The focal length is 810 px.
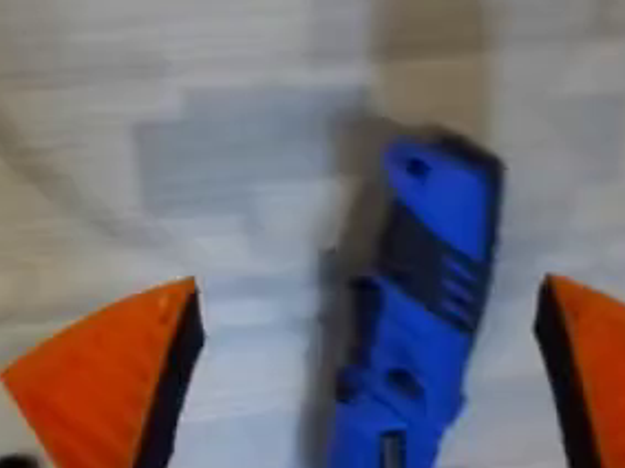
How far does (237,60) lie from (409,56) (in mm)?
61

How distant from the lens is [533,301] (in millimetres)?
339

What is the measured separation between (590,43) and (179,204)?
0.534 ft

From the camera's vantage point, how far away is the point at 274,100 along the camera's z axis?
0.955 ft

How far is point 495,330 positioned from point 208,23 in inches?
6.80

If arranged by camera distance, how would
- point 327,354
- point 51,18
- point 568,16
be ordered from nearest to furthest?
point 51,18 < point 568,16 < point 327,354

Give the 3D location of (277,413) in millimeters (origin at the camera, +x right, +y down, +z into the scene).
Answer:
(-15, 78, 345)

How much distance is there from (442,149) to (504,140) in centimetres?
4.5

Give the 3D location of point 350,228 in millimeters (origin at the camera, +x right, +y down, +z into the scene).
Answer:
(15, -2, 315)

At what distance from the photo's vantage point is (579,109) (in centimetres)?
30.8

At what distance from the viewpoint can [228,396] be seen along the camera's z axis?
1.109ft

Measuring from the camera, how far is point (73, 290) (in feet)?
1.01

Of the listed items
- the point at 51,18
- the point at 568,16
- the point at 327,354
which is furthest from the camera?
the point at 327,354

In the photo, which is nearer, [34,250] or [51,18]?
[51,18]

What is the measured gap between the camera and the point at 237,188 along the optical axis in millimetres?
302

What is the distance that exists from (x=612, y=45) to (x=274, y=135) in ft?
0.43

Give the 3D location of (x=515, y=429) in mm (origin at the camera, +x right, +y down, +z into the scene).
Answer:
(94, 91, 367)

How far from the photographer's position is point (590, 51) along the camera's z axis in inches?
11.79

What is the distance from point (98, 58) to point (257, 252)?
91 millimetres

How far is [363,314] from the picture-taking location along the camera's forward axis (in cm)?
30.3

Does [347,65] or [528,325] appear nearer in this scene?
[347,65]

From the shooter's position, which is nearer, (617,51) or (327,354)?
(617,51)

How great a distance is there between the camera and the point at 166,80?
28.3 cm
